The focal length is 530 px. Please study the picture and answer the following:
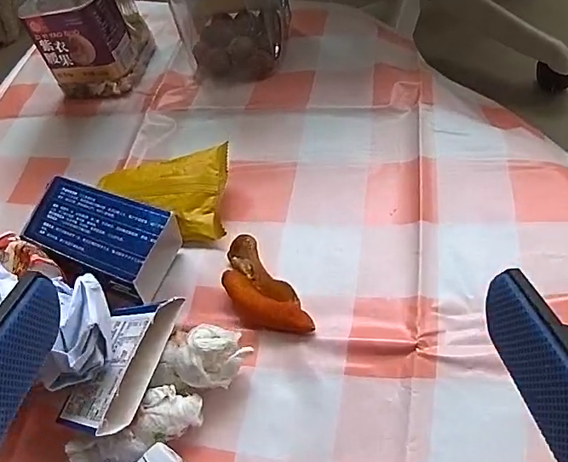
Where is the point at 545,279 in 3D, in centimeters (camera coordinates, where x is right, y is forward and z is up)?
(17.5, 32.3, -3.9)

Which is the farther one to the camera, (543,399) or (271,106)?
(271,106)

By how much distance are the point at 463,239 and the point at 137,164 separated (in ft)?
0.92

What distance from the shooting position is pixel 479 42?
0.85 m

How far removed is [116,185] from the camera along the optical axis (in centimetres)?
42.6

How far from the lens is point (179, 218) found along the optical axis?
1.300ft

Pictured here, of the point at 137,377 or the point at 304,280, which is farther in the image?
the point at 304,280

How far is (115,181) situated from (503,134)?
0.33 m

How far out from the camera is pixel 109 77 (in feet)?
1.65

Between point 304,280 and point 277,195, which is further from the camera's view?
point 277,195

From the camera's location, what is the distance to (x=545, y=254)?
0.33m

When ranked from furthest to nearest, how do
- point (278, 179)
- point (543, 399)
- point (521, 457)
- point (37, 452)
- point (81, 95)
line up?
1. point (81, 95)
2. point (278, 179)
3. point (37, 452)
4. point (521, 457)
5. point (543, 399)

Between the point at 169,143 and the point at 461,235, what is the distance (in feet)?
0.87

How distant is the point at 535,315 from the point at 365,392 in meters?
0.23

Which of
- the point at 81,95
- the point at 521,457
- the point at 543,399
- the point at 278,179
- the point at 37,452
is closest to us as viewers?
the point at 543,399

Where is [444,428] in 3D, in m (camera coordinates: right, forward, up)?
(0.093, 0.287, -0.120)

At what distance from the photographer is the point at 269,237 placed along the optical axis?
390 millimetres

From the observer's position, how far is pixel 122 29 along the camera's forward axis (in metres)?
0.48

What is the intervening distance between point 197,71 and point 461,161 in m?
0.28

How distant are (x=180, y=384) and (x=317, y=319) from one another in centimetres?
9.7

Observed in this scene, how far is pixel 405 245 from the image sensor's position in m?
0.36

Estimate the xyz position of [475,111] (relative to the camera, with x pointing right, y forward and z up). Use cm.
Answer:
(17.3, 44.2, 10.3)

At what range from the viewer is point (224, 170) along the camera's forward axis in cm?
40.2
